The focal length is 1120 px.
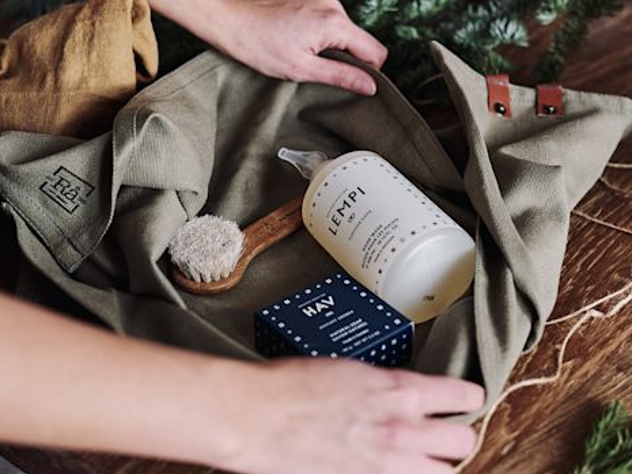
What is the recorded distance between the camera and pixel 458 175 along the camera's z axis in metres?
0.91

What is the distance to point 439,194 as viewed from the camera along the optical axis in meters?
0.93

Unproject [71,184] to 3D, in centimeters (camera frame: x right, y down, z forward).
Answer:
(-19, -4, 88)

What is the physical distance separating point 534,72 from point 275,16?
287 mm

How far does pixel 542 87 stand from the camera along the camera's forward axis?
1.00 m

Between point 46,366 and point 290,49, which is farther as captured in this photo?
point 290,49

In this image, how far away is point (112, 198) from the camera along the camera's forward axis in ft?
2.84

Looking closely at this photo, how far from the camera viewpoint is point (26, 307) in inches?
24.1

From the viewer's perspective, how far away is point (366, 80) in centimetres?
98

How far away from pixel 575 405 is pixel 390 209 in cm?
19

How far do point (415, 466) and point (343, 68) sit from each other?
0.42 meters

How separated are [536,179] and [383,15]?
1.00 ft

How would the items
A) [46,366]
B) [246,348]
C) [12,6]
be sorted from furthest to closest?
[12,6]
[246,348]
[46,366]

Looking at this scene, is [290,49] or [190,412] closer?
[190,412]

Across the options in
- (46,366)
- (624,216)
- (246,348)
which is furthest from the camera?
(624,216)

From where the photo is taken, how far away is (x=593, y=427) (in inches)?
30.0

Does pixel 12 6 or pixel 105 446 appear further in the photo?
pixel 12 6

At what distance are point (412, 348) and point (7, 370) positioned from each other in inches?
12.4

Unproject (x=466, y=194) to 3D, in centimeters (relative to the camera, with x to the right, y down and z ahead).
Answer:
(12, -3, 92)

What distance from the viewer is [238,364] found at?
2.17 ft

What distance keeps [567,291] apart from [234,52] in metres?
0.36

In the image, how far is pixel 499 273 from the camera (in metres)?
0.83

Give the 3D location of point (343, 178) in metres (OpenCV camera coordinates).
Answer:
(0.02, -0.05, 0.89)
